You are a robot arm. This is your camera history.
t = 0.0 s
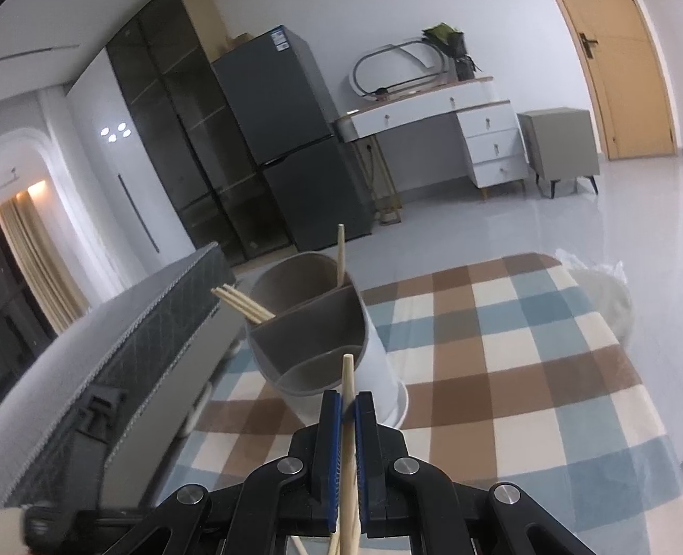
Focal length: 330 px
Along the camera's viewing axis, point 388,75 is 1.83 m out.
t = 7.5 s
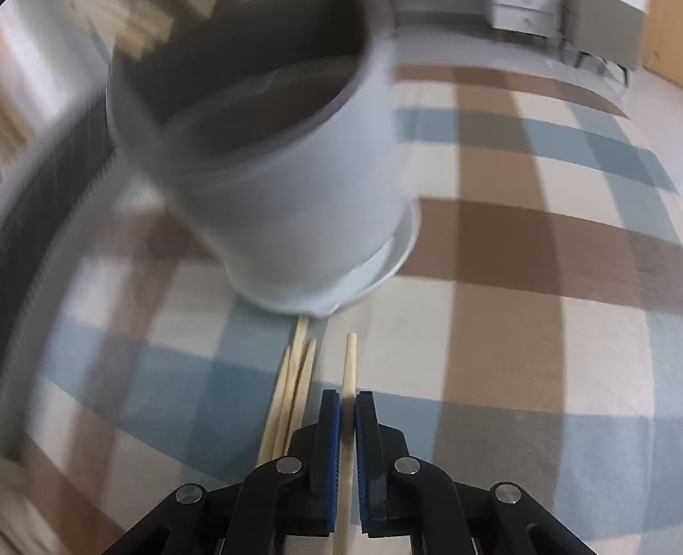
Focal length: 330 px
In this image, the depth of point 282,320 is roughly 0.18 m.
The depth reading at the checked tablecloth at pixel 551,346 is 0.14 m.
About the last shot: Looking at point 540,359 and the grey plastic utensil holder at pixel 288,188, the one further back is point 540,359.
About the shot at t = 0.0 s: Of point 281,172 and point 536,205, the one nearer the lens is point 536,205.
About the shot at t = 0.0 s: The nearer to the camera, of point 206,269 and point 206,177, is point 206,269.
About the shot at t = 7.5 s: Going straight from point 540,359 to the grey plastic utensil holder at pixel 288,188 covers 0.14 m.
